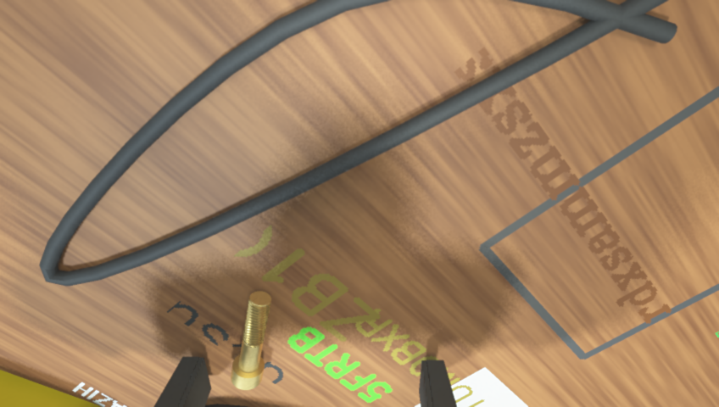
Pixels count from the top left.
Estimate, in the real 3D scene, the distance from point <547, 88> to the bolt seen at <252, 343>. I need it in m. It comes to 0.099 m.
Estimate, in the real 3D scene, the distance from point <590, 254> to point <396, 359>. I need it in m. It comes to 0.064 m.
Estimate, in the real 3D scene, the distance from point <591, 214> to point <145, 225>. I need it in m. It comes to 0.113 m.
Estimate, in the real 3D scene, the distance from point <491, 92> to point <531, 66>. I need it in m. It comes to 0.009 m.
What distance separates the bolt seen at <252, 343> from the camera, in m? Depth: 0.120 m.
